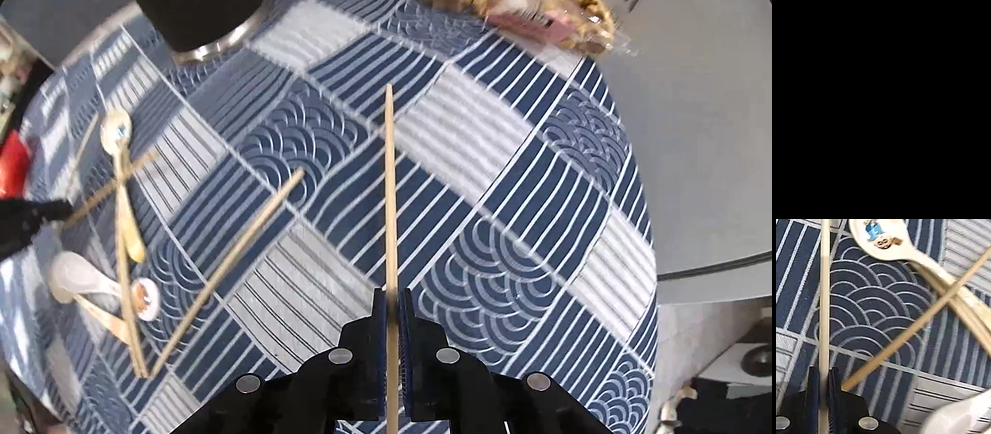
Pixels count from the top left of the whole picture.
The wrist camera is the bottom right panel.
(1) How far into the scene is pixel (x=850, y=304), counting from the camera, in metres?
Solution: 0.150 metres, roughly.
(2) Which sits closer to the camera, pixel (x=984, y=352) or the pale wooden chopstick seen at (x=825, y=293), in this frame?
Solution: Pretty sure it's the pale wooden chopstick seen at (x=825, y=293).
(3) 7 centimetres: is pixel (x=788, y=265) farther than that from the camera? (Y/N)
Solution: Y
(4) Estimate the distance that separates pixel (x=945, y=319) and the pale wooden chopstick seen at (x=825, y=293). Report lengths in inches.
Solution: About 3.3 inches.
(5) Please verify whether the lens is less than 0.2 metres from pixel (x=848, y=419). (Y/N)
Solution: Y
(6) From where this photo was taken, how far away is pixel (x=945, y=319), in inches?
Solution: Approximately 6.7 inches.
